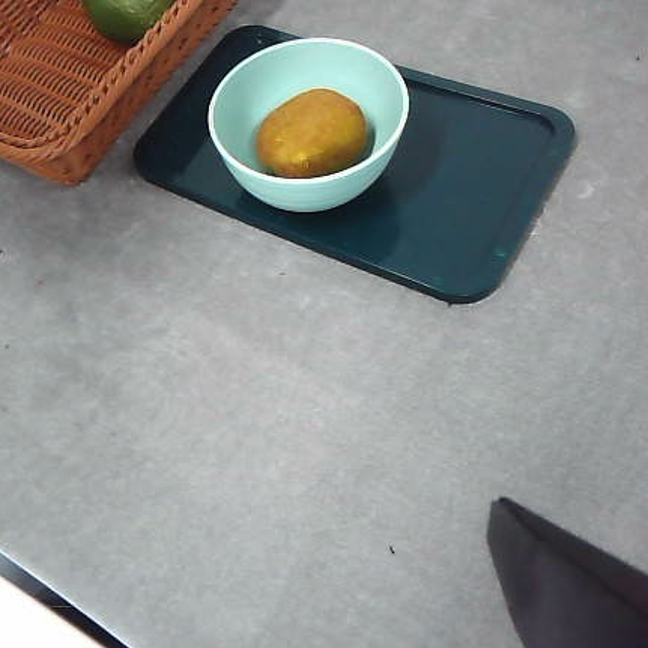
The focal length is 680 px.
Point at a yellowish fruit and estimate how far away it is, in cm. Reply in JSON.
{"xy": [313, 134], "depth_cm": 41.6}
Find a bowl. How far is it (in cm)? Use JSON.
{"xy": [385, 122], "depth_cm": 42.3}
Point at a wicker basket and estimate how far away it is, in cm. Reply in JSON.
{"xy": [18, 90], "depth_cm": 52.5}
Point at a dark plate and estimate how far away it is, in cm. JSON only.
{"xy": [483, 181], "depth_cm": 43.5}
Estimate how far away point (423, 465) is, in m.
0.360
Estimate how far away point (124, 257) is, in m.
0.450
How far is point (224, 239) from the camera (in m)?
0.448
